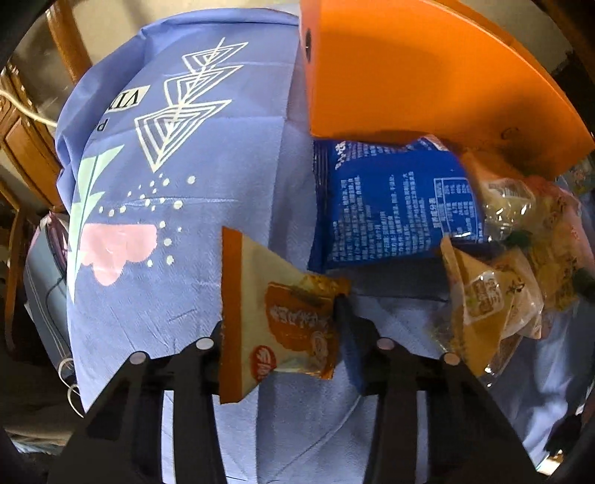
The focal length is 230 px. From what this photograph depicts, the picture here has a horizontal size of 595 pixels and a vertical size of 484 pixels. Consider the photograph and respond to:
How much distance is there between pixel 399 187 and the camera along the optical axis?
0.105 metres

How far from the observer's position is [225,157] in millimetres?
148

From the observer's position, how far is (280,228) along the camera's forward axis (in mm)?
135

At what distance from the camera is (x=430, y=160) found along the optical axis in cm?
10.2

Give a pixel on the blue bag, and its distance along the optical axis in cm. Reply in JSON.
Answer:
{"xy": [394, 209], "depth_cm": 10.6}

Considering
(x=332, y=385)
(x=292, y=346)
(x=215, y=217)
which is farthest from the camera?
(x=215, y=217)

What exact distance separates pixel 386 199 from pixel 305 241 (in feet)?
0.171

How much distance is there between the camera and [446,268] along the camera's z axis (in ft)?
0.297

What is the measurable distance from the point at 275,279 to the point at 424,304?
0.322ft

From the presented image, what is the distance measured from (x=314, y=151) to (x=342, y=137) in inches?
0.93

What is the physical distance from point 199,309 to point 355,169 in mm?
118

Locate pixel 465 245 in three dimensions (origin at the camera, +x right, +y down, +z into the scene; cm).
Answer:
(8.8, 0.0, 9.3)

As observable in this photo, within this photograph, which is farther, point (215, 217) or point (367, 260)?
point (215, 217)

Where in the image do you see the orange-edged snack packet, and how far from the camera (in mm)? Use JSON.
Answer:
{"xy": [283, 317], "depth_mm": 88}

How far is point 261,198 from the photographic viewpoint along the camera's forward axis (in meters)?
0.140

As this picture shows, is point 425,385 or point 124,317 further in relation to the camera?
point 124,317

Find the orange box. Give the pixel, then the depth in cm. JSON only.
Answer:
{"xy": [409, 75], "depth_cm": 8.4}

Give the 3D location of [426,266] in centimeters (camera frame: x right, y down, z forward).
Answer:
(8.5, 1.4, 12.9)

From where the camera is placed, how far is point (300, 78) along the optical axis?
170 millimetres

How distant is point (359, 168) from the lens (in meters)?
0.113
